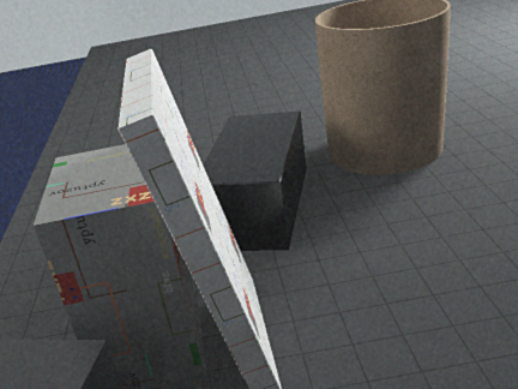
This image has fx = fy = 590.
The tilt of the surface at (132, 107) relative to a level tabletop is 11 degrees.
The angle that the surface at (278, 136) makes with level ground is 0 degrees.
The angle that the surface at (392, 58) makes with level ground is 89 degrees.
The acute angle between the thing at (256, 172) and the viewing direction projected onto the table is 14 degrees.
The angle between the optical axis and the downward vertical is 62 degrees.
